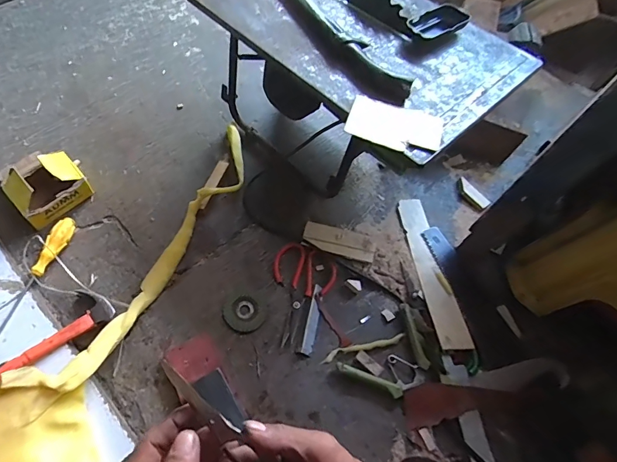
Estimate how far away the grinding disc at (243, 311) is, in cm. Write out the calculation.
Opposite edges: (222, 313), (265, 313)
Physical span ≈ 7.0 cm
Apparent span = 265 - 222 = 43 px
Focal length ≈ 390 px
Distance = focal length * physical span / apparent span = 390 * 7.0 / 43 = 63.5 cm
